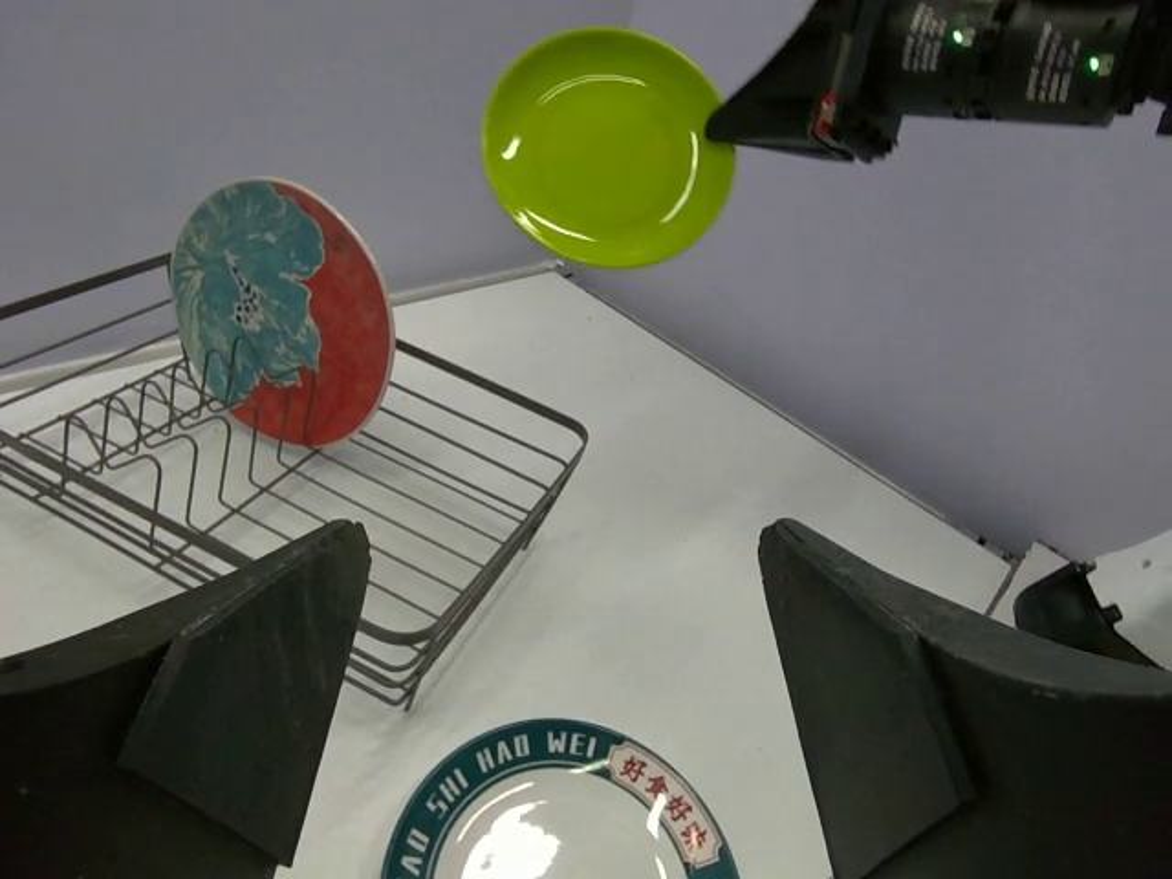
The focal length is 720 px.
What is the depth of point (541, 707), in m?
0.489
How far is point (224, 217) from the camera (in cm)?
55.2
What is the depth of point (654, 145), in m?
0.439
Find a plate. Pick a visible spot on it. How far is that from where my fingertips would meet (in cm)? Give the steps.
Where the fingertips would meet: at (563, 528), depth: about 14.9 cm
Plate: at (599, 160), depth: about 43.4 cm
Ahead = object depth - fingertip depth = 43.4 - 14.9 = 28.5 cm
Right of the fingertips: about 1.1 cm
Down from the fingertips: about -19.2 cm
Straight-line distance = sqrt(ahead^2 + right^2 + down^2) = sqrt(28.5^2 + 1.1^2 + (-19.2)^2) = 34.4 cm
